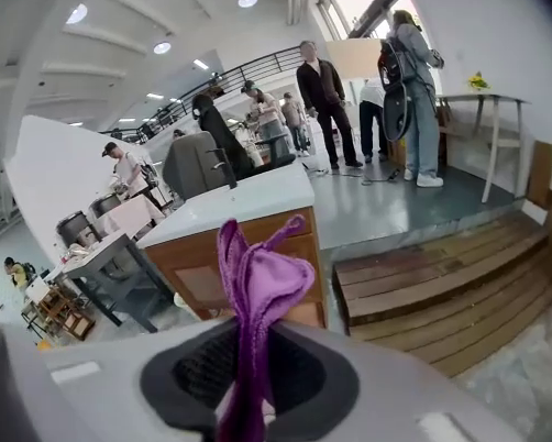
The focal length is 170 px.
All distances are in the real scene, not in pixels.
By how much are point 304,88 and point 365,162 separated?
1373 mm

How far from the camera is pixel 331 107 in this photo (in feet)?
6.839

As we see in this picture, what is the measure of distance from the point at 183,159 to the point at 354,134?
2992 mm

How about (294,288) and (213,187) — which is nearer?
(294,288)

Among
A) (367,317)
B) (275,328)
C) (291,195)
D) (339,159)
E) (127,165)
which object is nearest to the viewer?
(275,328)

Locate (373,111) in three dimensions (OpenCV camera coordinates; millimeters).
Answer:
(1488, -1641, 2152)

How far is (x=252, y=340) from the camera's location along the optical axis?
0.281ft

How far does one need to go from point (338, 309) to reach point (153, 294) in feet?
4.805

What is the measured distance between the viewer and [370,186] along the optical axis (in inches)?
63.09

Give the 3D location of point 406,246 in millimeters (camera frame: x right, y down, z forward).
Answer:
(837, 147, 937)

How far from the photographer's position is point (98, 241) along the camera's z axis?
94.5 cm

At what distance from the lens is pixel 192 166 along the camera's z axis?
0.979 m

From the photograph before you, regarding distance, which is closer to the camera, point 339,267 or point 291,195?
point 291,195

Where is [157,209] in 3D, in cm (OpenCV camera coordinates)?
(-155.8, -18.1, 188.1)

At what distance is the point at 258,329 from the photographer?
8.6 cm

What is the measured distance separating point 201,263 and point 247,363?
504 mm

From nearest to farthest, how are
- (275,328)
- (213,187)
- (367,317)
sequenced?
1. (275,328)
2. (367,317)
3. (213,187)

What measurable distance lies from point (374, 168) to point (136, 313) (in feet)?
9.627

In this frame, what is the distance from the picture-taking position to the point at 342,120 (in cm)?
212.0

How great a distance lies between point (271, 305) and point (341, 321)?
3.230ft

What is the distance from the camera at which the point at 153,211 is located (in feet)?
6.023

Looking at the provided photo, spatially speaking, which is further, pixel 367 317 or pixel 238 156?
pixel 238 156

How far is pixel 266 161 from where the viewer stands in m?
1.497
